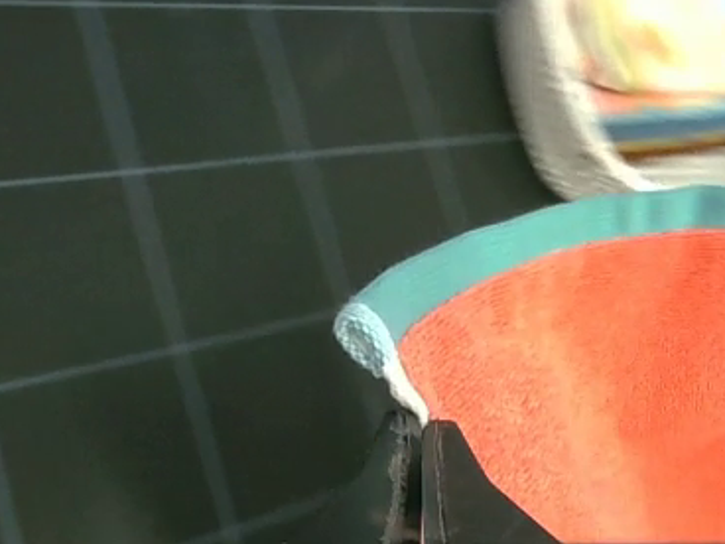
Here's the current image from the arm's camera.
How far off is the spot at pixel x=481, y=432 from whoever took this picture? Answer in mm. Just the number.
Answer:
196
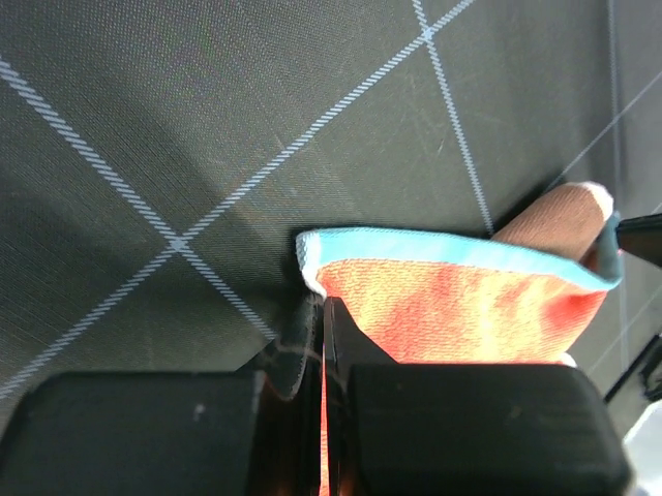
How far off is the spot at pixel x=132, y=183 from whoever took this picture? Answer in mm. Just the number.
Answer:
108
